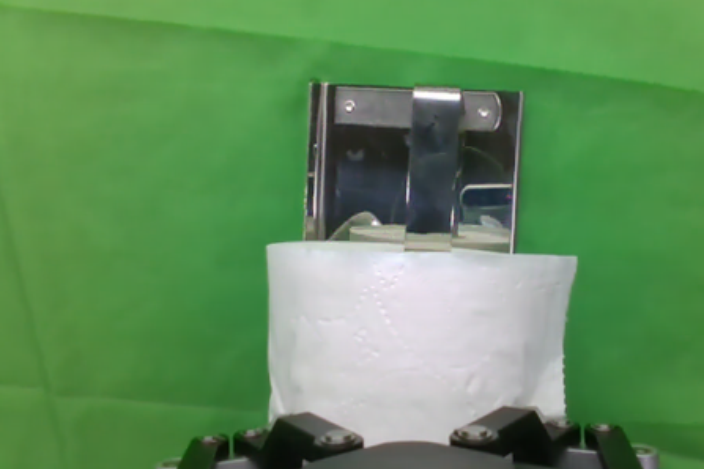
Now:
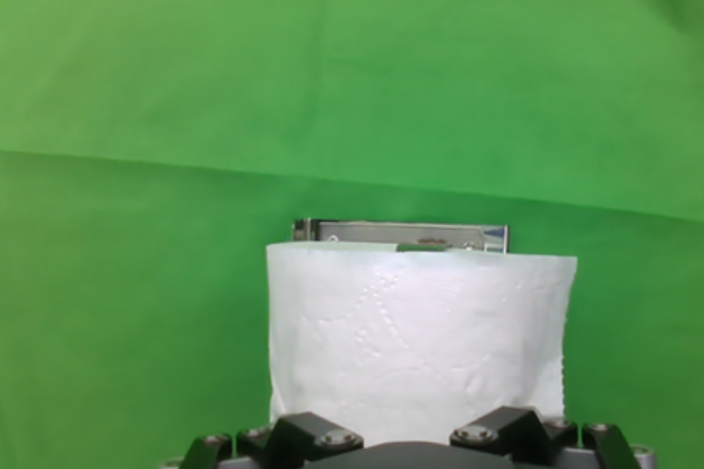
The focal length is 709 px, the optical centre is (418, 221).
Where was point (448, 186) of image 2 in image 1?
[464, 53]
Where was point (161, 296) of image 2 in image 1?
[178, 156]
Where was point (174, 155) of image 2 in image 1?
[192, 15]
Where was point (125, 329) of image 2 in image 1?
[142, 187]
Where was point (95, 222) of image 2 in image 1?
[113, 80]
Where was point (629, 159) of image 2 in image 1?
[645, 30]
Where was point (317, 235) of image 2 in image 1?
[333, 100]
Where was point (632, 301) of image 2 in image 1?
[643, 172]
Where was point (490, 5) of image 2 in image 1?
out of view
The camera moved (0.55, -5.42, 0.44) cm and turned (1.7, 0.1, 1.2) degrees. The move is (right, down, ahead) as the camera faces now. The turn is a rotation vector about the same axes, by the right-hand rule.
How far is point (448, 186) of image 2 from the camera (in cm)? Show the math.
Same point in image 1: (464, 53)
Lens distortion: small
With the camera's turn undone = (464, 53) rotated by (-1.7, -0.1, -1.2) degrees = (459, 74)
Parallax in y = 74 − 186 = -112 px
Pixels from centre = 74 − 221 = -147 px
Depth = (focal length × move down − pixels from centre × move ahead) / parallax = (709 × (-5.42) − (-147) × 0.44) / (-112) = (-3842.78 − (-64.68)) / (-112) = -3778.1 / (-112) = 33.7 cm
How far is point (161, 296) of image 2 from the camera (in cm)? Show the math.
Same point in image 1: (178, 156)
Lens distortion: small
With the camera's turn undone = (178, 156) rotated by (-1.7, -0.1, -1.2) degrees = (176, 182)
Parallax in y = 182 − 296 = -114 px
Pixels from centre = 182 − 221 = -39 px
Depth = (focal length × move down − pixels from centre × move ahead) / parallax = (709 × (-5.42) − (-39) × 0.44) / (-114) = (-3842.78 − (-17.16)) / (-114) = -3825.62 / (-114) = 33.6 cm
